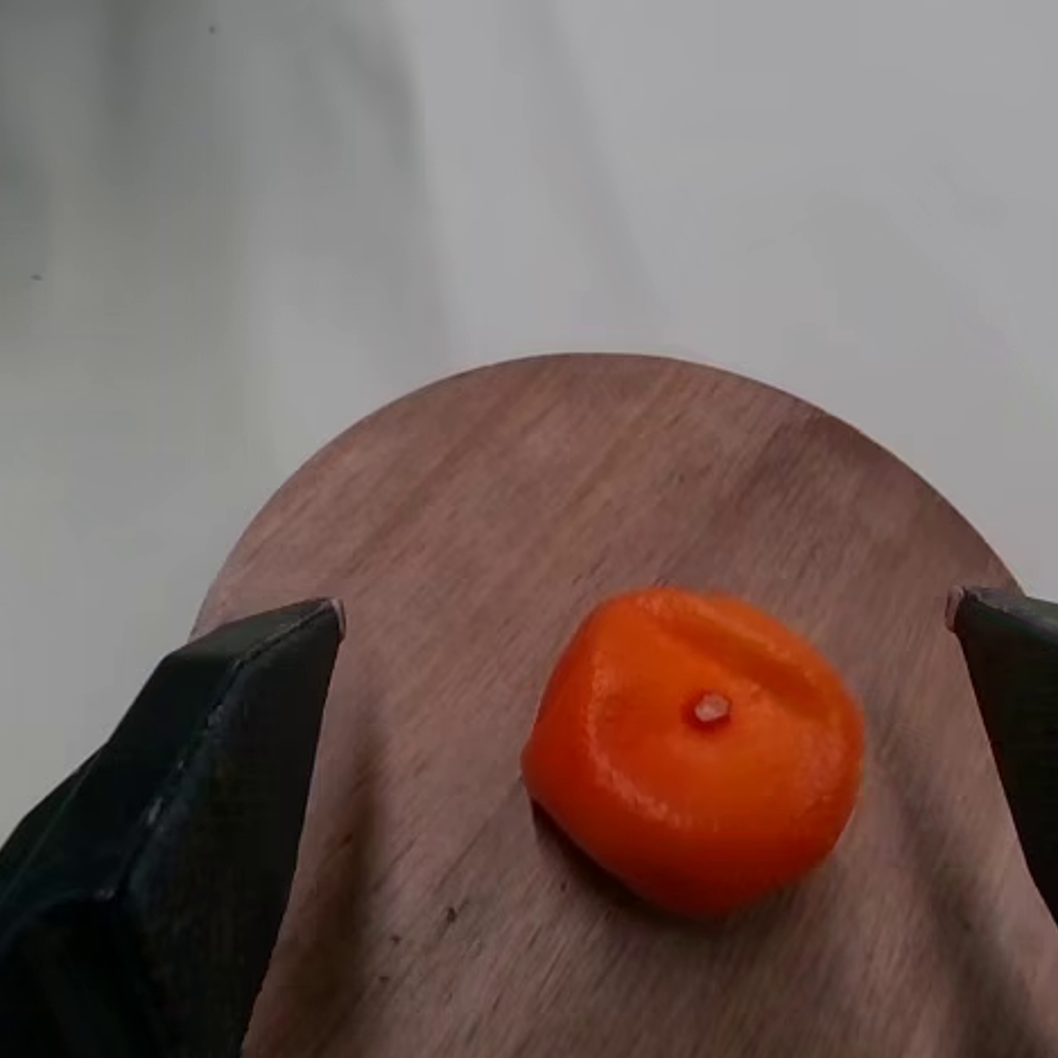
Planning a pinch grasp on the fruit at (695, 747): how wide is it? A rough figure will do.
38 mm
